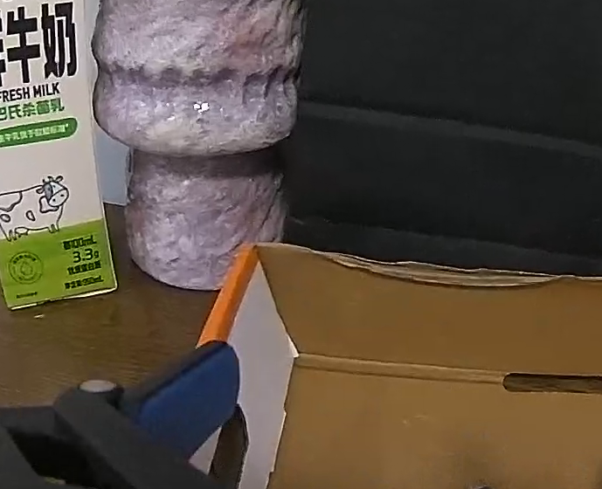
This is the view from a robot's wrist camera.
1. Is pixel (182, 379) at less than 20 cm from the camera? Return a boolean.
true
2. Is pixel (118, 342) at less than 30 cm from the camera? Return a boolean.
false
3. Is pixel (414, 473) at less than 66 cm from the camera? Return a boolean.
true
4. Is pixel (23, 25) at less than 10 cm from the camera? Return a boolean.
false
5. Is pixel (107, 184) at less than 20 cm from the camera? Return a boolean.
false
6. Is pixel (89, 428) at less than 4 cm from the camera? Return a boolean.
false
